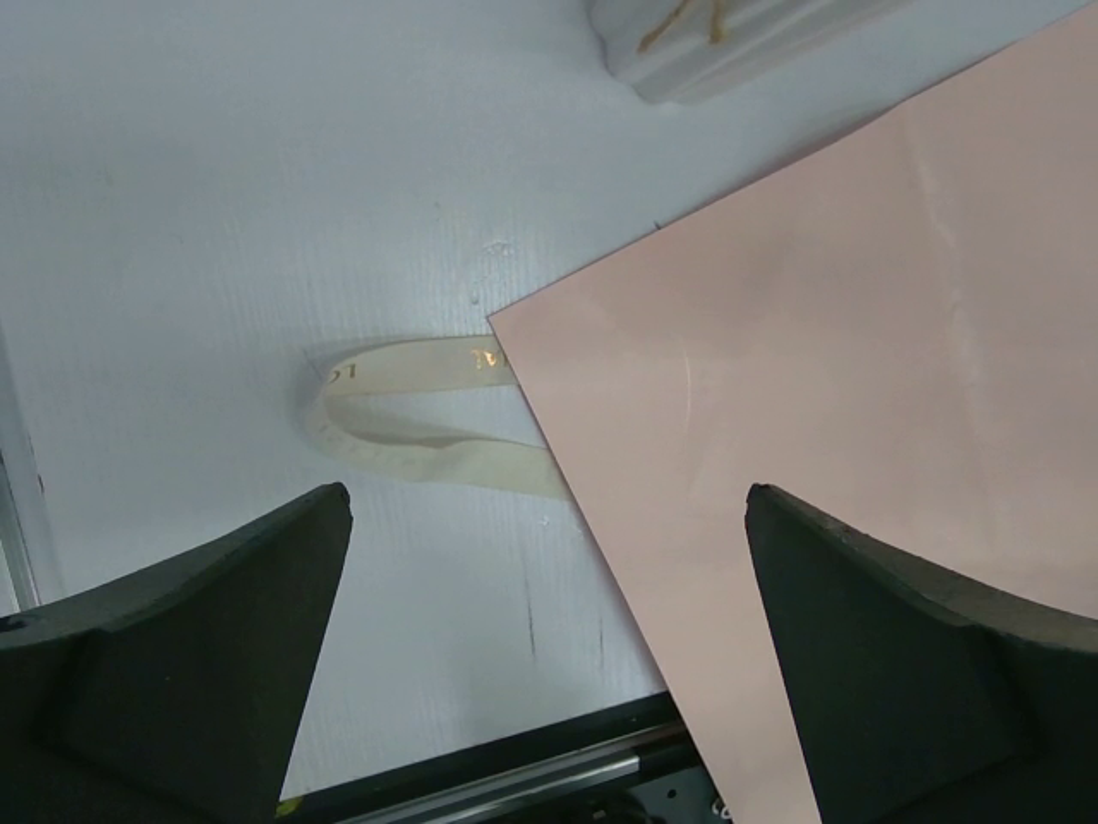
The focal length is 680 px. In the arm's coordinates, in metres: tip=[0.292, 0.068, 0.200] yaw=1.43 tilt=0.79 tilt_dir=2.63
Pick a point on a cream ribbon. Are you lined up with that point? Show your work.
Cream ribbon: at (390, 445)
Going straight down, the gripper lands at: (416, 401)
Offset right in the picture: about -0.014 m
Offset up in the picture: about -0.019 m
Picture right, in the arm's axes = (cos(yaw), sin(yaw)) = (cos(1.43), sin(1.43)) = (0.140, 0.990)
Picture up, in the arm's axes = (-sin(yaw), cos(yaw)) = (-0.990, 0.140)
Move = offset right * picture right + offset up * picture up = -0.014 * (0.140, 0.990) + (-0.019) * (-0.990, 0.140) = (0.017, -0.017) m
New position = tip + move = (0.292, 0.068) + (0.017, -0.017) = (0.309, 0.051) m
Distance to move = sqrt(0.017^2 + (-0.017)^2) = 0.024 m
Lined up (within 0.02 m)? 0.024 >= 0.02, so no
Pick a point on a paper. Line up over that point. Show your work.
Paper: at (863, 335)
Going straight down, the gripper lands at: (416, 401)
Offset right in the picture: about 0.261 m
Offset up in the picture: about 0.027 m
Picture right, in the arm's axes = (cos(yaw), sin(yaw)) = (cos(1.43), sin(1.43)) = (0.140, 0.990)
Picture up, in the arm's axes = (-sin(yaw), cos(yaw)) = (-0.990, 0.140)
Move = offset right * picture right + offset up * picture up = 0.261 * (0.140, 0.990) + 0.027 * (-0.990, 0.140) = (0.010, 0.262) m
New position = tip + move = (0.292, 0.068) + (0.010, 0.262) = (0.302, 0.330) m
Distance to move = sqrt(0.010^2 + 0.262^2) = 0.262 m
Lined up to begin with (within 0.02 m)? 0.262 >= 0.02, so no
